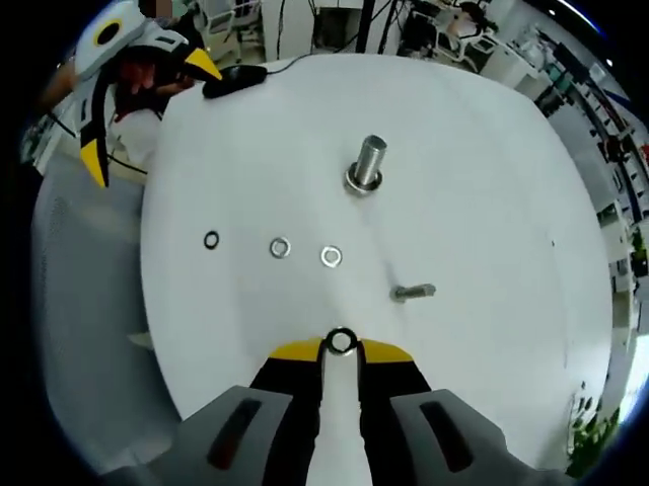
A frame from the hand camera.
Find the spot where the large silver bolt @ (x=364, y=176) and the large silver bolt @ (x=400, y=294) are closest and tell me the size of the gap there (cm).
Approximately 9.0 cm.

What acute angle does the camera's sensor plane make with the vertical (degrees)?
Approximately 74°.

